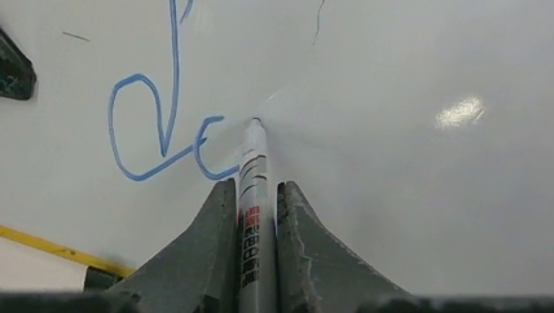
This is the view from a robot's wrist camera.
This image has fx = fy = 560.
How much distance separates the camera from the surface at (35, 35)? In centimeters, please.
22.0
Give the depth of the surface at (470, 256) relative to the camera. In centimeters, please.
22.4
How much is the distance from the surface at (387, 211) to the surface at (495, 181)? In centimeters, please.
4.1
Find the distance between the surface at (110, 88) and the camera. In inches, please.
8.9
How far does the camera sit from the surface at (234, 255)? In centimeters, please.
11.1
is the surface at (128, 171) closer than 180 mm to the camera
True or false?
false
